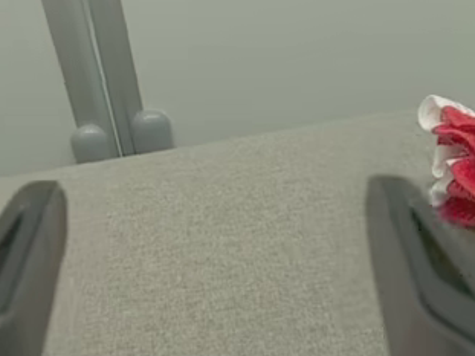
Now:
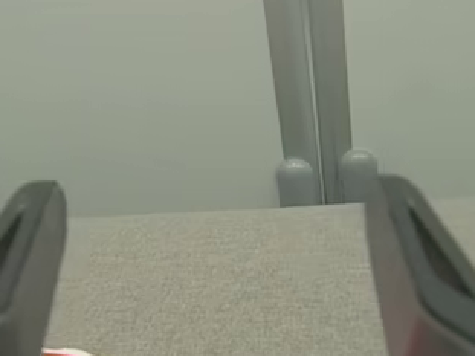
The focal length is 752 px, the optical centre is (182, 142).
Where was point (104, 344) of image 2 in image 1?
out of view
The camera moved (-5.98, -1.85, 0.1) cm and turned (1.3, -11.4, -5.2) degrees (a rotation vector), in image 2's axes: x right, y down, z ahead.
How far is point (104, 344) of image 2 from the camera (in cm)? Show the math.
In image 1: out of view, so can't triangulate
Estimated depth ≈ 37.7 cm
